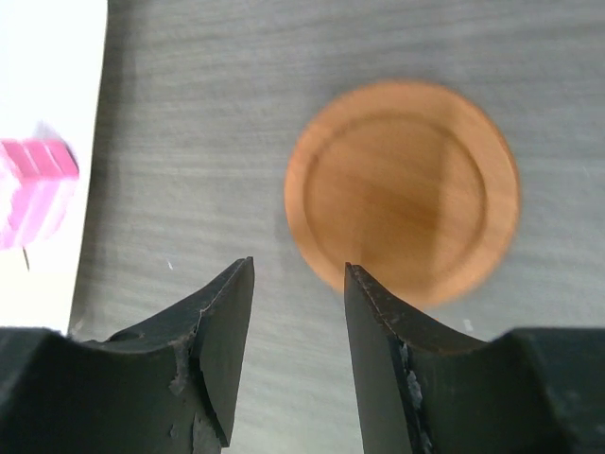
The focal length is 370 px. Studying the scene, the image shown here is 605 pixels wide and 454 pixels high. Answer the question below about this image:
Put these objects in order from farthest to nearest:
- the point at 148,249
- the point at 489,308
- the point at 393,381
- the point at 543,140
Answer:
the point at 148,249 → the point at 489,308 → the point at 543,140 → the point at 393,381

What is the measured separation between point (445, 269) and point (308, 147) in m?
0.071

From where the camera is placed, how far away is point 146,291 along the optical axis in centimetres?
21.8

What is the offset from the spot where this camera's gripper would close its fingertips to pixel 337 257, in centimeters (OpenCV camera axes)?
(1.7, -0.5, 0.7)

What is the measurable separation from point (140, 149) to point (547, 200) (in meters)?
0.182

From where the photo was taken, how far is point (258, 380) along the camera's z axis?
0.667 feet

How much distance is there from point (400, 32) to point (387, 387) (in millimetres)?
116

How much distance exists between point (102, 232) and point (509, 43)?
0.724 ft

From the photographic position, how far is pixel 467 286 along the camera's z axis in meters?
0.138

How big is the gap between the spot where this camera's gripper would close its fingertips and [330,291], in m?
0.028

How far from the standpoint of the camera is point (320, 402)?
7.50 inches

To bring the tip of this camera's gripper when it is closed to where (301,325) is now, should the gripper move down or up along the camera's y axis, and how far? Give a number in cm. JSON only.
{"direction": "down", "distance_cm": 3.1}

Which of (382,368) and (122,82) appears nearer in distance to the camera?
(382,368)

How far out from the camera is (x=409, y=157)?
134mm

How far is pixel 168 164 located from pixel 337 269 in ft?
0.326

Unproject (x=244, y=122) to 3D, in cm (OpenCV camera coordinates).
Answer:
(-2.6, -4.6, 16.2)

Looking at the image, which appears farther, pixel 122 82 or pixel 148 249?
pixel 148 249

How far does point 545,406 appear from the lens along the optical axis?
3.2 cm

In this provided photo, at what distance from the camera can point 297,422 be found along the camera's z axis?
0.201 meters

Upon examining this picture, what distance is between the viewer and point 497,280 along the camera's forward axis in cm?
14.0

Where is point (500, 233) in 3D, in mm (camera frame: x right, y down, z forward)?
(69, 2, 129)

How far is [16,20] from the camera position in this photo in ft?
0.560

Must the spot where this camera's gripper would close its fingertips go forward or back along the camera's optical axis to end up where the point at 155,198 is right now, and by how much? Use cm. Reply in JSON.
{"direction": "forward", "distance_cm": 4.5}

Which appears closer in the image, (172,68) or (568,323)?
(568,323)

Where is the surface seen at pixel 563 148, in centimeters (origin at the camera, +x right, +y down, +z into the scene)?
(8.5, -2.5, 12.0)

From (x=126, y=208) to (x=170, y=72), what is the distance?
0.080 metres

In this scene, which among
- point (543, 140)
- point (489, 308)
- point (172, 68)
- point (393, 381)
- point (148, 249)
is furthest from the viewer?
point (148, 249)
